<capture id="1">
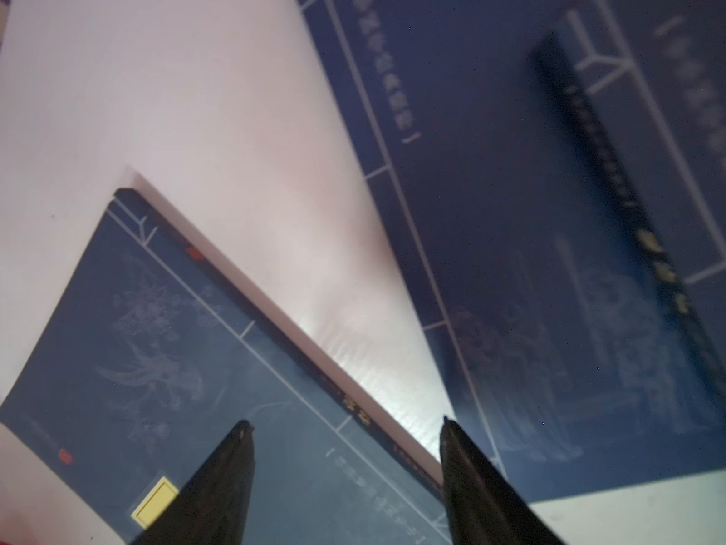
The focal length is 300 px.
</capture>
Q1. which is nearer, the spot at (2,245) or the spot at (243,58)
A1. The spot at (243,58)

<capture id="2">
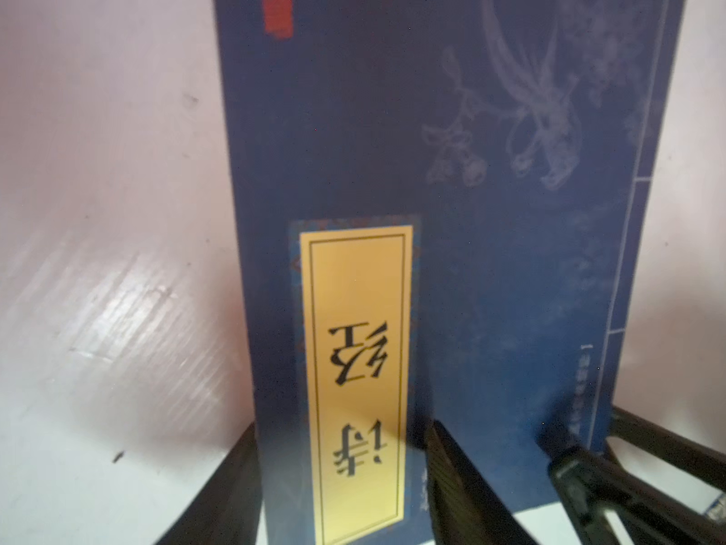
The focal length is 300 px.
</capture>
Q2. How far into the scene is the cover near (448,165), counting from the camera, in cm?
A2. 8.3 centimeters

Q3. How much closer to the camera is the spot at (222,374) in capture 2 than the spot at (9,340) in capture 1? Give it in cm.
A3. 5.6 centimeters

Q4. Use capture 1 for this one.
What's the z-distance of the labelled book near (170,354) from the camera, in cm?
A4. 12.4 centimeters

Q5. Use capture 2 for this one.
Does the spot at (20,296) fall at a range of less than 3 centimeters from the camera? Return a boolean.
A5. False

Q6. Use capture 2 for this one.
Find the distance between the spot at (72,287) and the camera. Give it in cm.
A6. 6.9 centimeters

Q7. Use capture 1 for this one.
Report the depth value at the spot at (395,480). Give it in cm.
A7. 12.0 centimeters

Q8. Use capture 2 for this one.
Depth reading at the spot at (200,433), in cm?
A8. 8.9 centimeters

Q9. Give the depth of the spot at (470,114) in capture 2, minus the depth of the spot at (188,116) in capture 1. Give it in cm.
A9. -2.6 centimeters

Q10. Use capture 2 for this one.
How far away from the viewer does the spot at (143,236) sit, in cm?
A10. 7.1 centimeters

